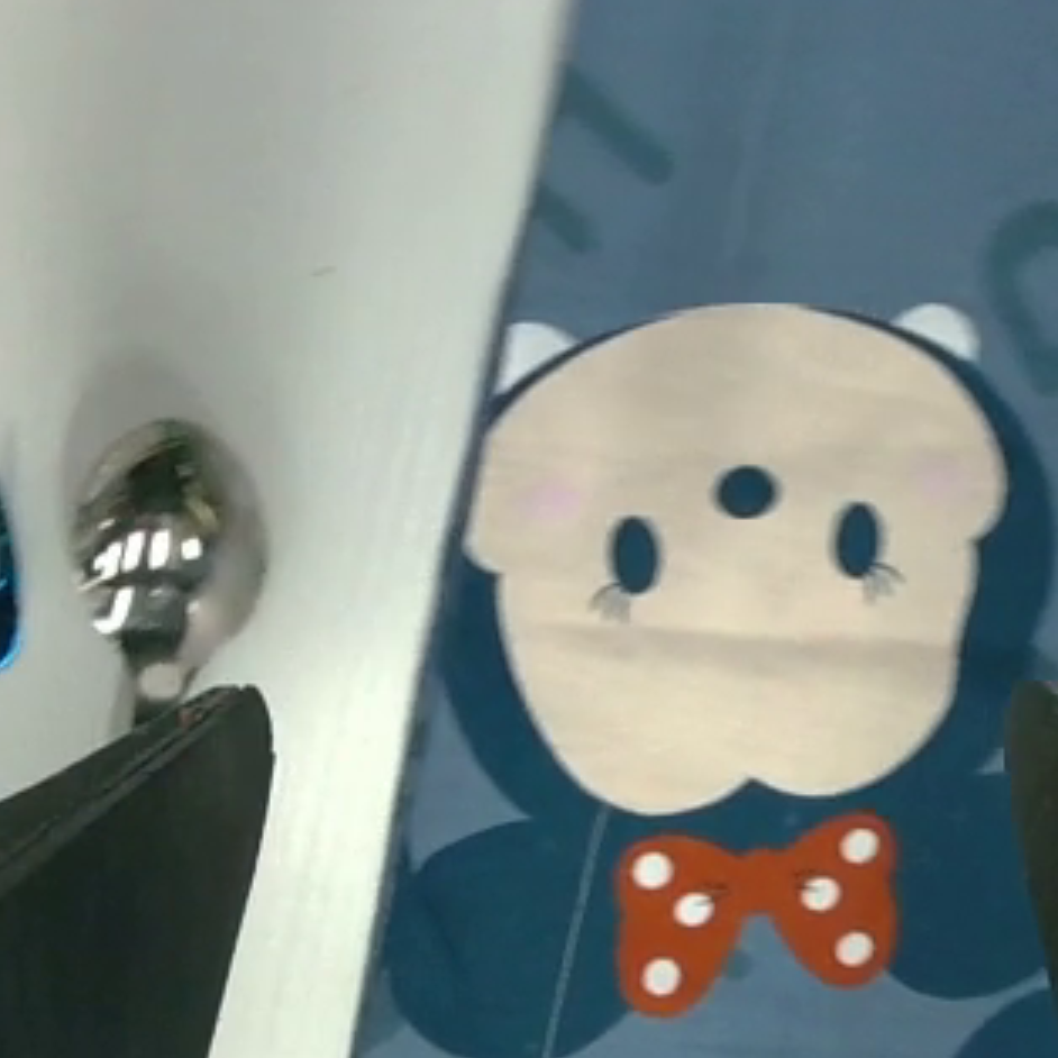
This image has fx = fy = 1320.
Hit the shiny metal spoon at 170,520 sideways toward the nearest side edge of the frame. Which way is that, right or left?

Left

Suppose the robot wants the shiny metal spoon at 170,520 dead centre in its view. Should it rotate the camera left or right?

Left

